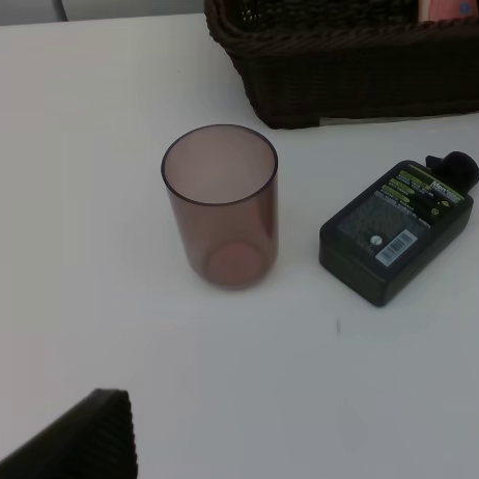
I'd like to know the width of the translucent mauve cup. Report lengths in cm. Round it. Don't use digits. six centimetres
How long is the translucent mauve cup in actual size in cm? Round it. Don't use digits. eleven centimetres
